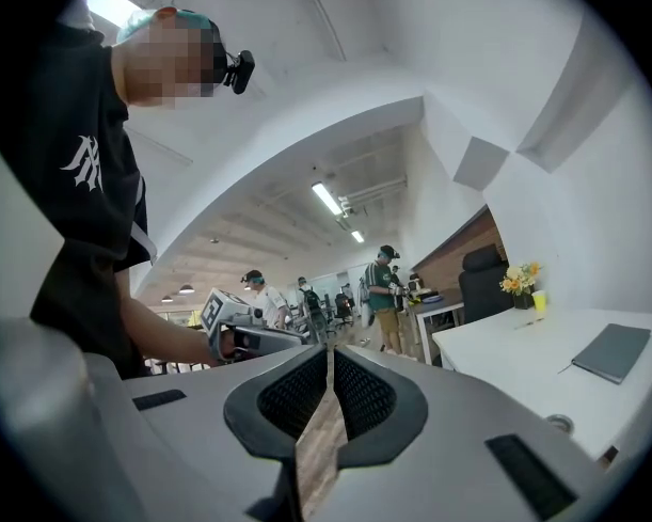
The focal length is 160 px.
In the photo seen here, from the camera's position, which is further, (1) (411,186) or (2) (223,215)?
(1) (411,186)

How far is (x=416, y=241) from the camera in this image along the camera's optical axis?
128.11 inches

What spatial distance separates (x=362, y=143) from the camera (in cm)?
205.7

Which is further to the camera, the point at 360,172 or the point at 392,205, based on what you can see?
the point at 392,205

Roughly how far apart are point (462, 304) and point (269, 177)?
209.7 centimetres

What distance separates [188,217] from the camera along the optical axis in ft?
5.098

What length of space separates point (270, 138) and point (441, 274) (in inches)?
125.08

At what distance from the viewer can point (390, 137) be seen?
194.8 cm

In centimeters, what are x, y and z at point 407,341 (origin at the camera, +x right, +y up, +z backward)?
(139.1, -138.2, -241.3)

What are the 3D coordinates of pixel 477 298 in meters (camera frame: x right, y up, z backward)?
(1.192, -0.291, -0.958)

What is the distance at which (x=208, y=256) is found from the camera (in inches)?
158.37

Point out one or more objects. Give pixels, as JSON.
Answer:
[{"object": "notebook", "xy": [613, 352]}]

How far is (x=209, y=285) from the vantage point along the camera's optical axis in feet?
16.530

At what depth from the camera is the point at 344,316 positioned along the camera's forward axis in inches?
179.59

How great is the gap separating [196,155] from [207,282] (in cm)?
476.1

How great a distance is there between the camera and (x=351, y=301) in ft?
15.193

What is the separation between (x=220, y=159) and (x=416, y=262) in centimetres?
434.3

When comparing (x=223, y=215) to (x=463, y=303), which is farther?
(x=223, y=215)
